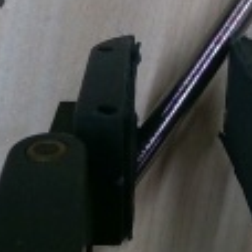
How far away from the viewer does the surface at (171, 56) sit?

0.122 m

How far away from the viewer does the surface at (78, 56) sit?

0.124 m

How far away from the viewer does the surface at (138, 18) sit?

0.122 m

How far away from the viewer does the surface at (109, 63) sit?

0.093 m

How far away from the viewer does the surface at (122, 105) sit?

0.081 m

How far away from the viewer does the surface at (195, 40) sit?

0.121 m

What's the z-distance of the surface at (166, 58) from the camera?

0.122 m

